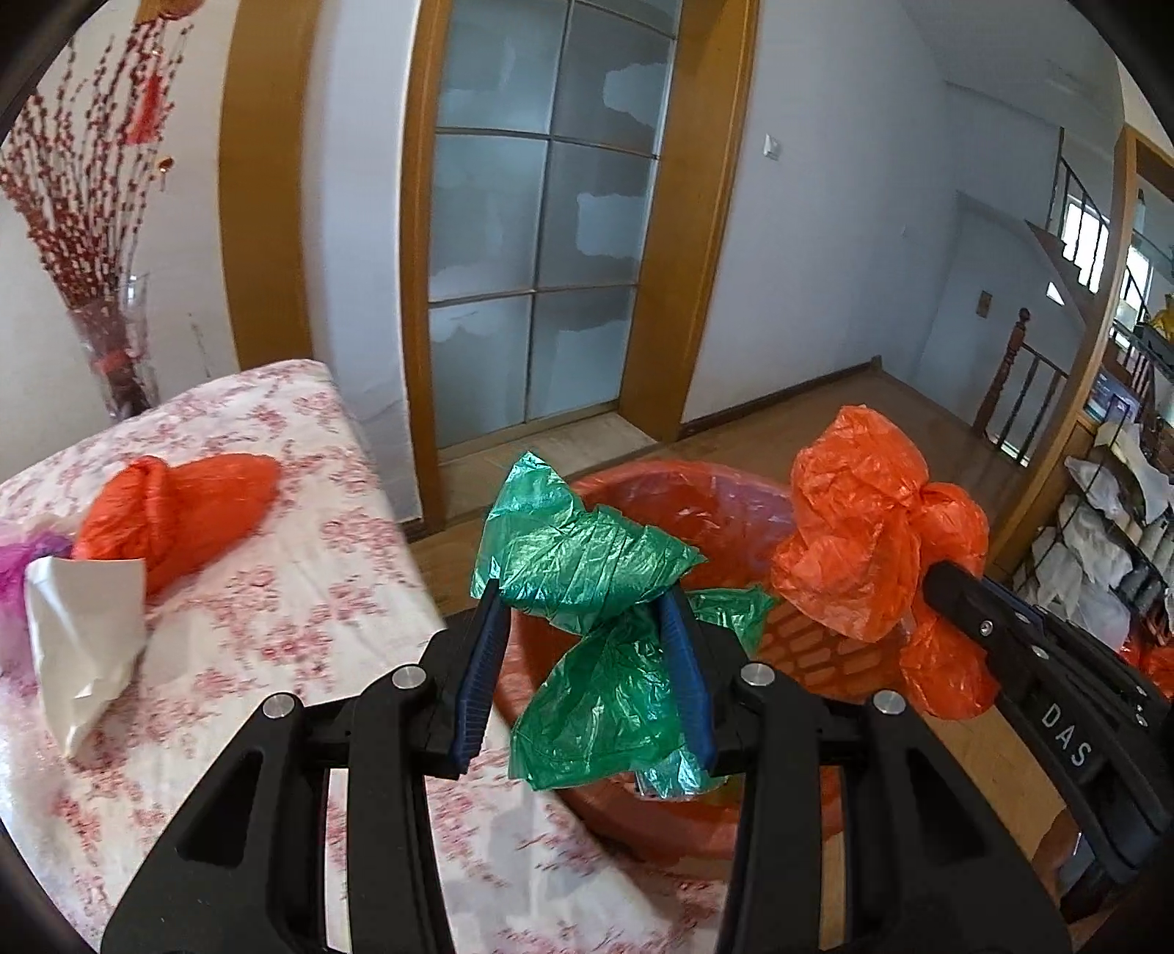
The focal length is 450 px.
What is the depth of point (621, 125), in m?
1.16
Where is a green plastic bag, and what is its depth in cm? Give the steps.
Pixel: (572, 564)
Opposite edges: (547, 619), (611, 508)
Size in the image = √((611 - 547)² + (619 - 508)²) = 128 px
True size ≈ 3.4 cm
Depth = focal length × true size / size in the image = 450 × 3.4 / 128 = 12.0 cm
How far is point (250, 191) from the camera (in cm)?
50.0
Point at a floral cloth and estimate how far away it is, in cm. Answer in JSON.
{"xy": [320, 604], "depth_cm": 20.2}
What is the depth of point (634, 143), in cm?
122.9
